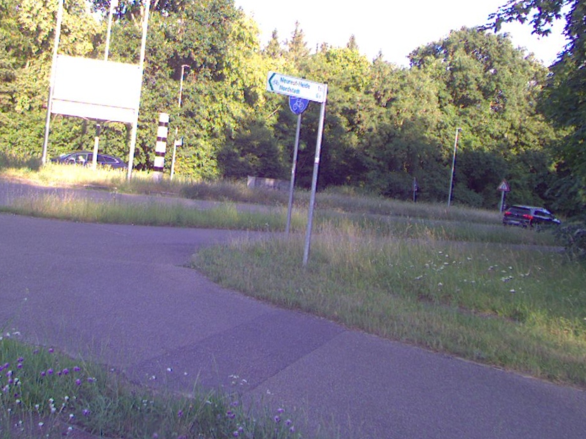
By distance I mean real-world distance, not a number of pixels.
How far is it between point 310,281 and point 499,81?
70.9 meters

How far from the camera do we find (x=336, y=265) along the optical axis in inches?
359

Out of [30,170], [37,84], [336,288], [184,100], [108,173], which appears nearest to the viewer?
[336,288]

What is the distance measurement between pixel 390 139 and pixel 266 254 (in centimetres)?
5779

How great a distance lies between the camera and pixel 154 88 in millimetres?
49281

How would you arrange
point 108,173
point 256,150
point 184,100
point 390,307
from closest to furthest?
point 390,307
point 108,173
point 184,100
point 256,150

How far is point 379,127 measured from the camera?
6564 cm

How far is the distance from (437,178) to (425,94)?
846cm

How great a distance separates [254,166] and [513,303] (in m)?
46.0

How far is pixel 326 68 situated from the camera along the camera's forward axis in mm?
74048

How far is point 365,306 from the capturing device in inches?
276

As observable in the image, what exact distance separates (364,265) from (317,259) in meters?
0.74

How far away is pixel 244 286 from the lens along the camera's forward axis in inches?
290

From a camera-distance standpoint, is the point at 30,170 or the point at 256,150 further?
the point at 256,150

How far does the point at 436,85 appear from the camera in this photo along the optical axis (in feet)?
224

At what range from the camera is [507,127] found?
251 feet

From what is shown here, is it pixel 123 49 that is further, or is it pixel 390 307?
pixel 123 49

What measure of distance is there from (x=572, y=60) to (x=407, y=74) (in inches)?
2308

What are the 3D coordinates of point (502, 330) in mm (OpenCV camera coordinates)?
(2085, 1071, 6781)

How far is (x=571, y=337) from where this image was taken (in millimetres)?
6952

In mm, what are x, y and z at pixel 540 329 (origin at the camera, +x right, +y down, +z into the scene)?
(2590, 1107, 7174)

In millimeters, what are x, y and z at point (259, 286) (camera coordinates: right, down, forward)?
(-407, 746, 7360)
